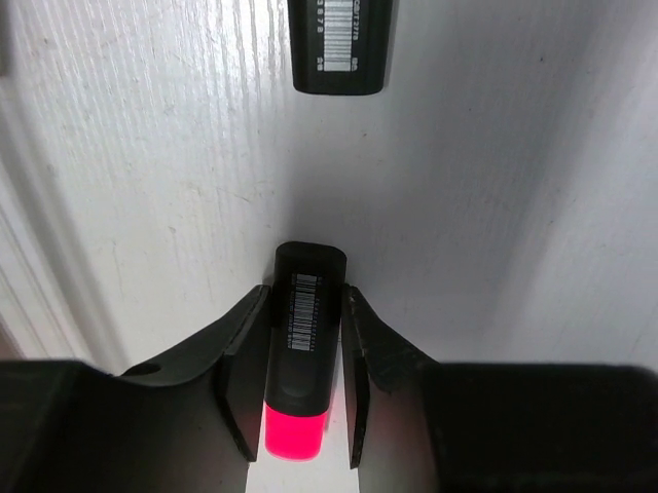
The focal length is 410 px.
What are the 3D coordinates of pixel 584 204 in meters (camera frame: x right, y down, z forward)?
(0.082, -0.014, 0.124)

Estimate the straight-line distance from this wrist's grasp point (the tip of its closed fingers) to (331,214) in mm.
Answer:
34

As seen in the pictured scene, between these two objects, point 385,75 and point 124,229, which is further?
point 124,229

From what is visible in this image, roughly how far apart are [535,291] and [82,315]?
0.590 ft

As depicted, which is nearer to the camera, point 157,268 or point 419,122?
point 419,122

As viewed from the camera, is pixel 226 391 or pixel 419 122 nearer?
pixel 226 391

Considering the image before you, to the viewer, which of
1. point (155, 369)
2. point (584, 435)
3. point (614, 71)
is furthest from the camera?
point (614, 71)

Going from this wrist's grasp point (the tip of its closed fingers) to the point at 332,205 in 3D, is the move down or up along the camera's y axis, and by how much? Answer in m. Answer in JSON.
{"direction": "up", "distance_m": 0.031}

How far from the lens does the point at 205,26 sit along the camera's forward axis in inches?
4.28

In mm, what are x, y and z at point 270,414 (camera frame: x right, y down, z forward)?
(-20, 65, 159)

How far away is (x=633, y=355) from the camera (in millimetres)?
152

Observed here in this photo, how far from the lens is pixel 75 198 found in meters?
0.141

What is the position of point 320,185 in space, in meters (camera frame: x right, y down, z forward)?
(0.000, -0.021, 0.129)

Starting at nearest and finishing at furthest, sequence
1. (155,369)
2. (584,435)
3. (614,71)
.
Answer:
(584,435) < (155,369) < (614,71)

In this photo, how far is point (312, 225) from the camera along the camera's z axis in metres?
0.137

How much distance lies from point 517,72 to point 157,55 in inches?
3.92

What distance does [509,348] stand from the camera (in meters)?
0.156

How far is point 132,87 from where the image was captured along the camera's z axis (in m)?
0.119

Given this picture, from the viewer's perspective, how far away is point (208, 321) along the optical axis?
0.165m

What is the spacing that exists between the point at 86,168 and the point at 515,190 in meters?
0.139

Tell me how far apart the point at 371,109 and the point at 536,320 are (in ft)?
0.324

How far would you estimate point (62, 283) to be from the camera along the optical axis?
0.531ft

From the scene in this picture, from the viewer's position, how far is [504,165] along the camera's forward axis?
12.0 centimetres

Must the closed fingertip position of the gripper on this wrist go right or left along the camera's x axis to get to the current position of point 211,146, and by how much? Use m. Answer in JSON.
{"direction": "left", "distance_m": 0.029}

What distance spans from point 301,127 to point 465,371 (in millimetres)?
100

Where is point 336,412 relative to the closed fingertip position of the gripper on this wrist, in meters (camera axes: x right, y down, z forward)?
(0.013, 0.058, 0.037)

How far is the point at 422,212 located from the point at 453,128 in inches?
1.08
